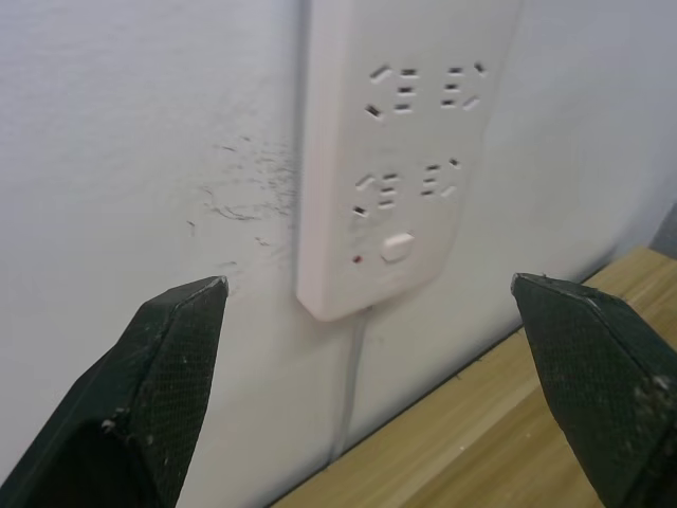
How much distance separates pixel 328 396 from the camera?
0.28 meters

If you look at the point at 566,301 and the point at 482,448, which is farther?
the point at 482,448

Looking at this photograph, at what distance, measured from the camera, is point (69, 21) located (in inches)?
4.17

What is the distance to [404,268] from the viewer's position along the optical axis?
0.675 feet

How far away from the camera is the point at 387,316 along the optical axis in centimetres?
26.8

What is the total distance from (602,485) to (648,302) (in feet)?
1.47

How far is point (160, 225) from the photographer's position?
0.15 m

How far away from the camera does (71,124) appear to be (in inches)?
4.61

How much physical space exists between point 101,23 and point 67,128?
30 millimetres

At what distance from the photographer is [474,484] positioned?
29.4 cm

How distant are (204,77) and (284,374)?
15.8 cm

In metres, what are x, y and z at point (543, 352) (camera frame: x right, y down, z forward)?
(0.045, 0.021, 0.090)

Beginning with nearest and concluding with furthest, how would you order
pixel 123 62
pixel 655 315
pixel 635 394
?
pixel 635 394
pixel 123 62
pixel 655 315

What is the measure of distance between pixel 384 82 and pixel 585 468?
0.12m

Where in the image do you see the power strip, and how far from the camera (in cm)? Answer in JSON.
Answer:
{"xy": [407, 138], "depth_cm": 15.9}

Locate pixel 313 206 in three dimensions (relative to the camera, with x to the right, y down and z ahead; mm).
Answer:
(-9, -18, 164)

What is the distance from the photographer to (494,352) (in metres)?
0.39
